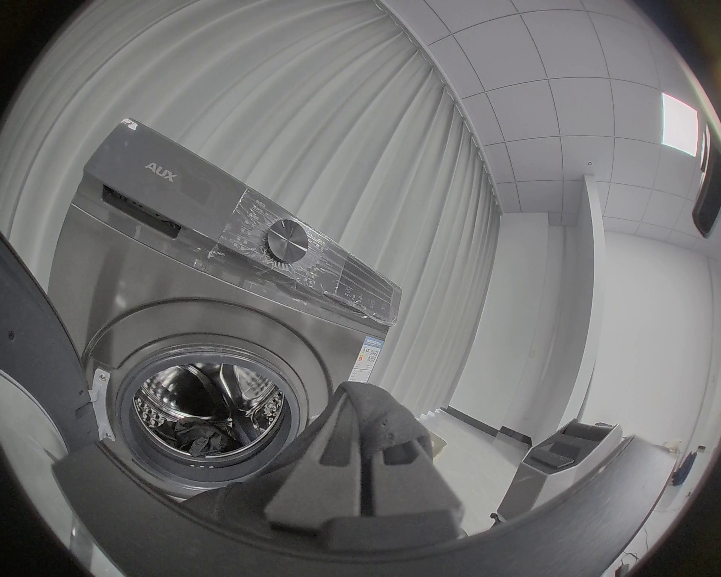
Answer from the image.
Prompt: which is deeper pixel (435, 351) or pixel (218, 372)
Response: Pixel (435, 351) lies farther out.

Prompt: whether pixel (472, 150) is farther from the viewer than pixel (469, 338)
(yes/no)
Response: no

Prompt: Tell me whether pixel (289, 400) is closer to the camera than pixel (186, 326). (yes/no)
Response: no

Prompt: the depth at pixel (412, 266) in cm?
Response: It's roughly 113.9 centimetres from the lens.

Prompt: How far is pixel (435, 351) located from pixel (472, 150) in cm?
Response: It comes to 210.0 centimetres.

